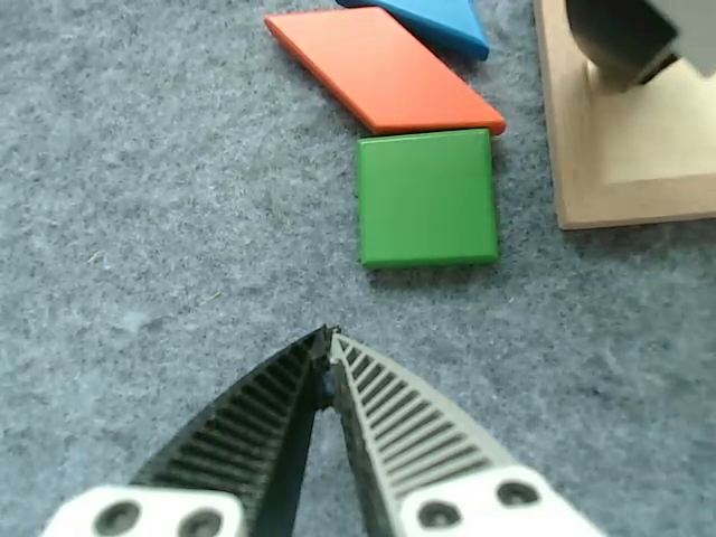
What distance is the green square at (426, 198) from the camera at in cm?
About 13.0 cm
What distance is the surface at (497, 396) from the camera at in cm?
About 13.1 cm
What distance is the surface at (225, 73) from the camera at in cm?
About 15.4 cm
What distance is the surface at (387, 113) from the camera at in cm?
About 13.5 cm
What distance is the surface at (614, 326) from the camera at in cm?
About 12.8 cm
What distance is the surface at (616, 514) from the camera at in cm?
About 12.2 cm
